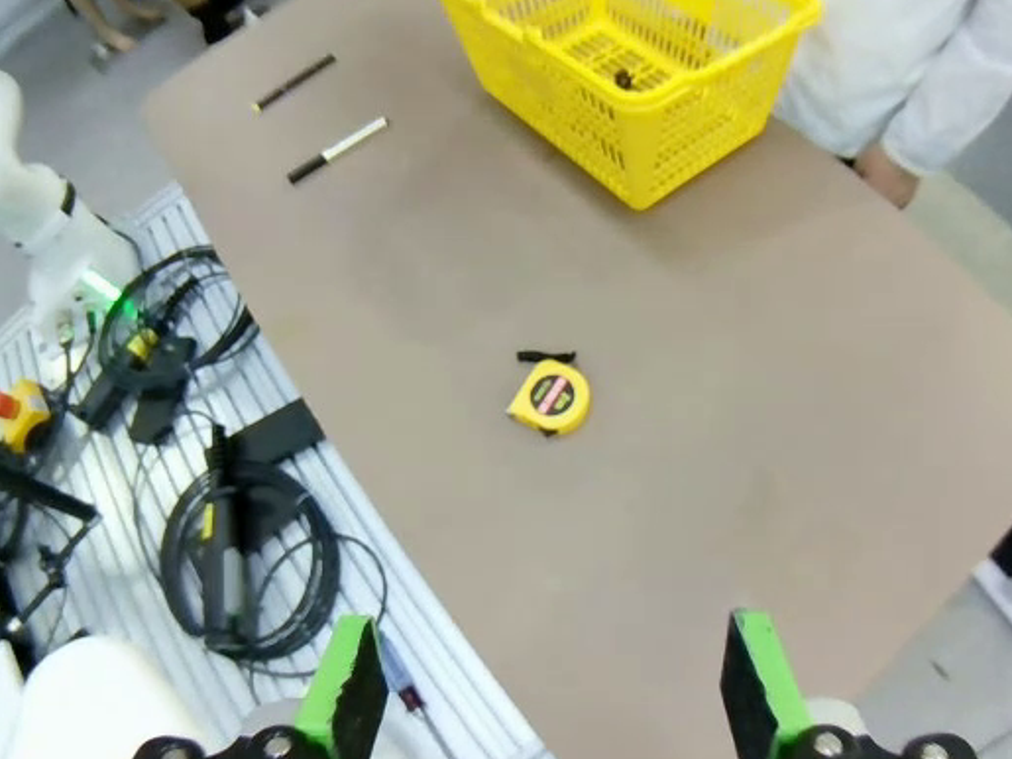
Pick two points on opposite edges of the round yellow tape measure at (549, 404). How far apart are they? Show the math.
True size ≈ 7.2 cm
Edges: (549, 354), (549, 433)
Size in the image = 433 − 354 = 79 px
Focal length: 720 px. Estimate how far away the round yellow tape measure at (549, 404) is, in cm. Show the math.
Distance from the camera = focal length × true size / size in the image = 720 × 7.2 / 79 = 65.6 cm
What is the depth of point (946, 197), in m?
1.596
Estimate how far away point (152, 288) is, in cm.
98.6
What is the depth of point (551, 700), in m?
0.543
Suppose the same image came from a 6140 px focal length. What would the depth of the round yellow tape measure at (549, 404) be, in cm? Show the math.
Distance from the camera = focal length × true size / size in the image = 6140 × 7.2 / 79 = 559.6 cm
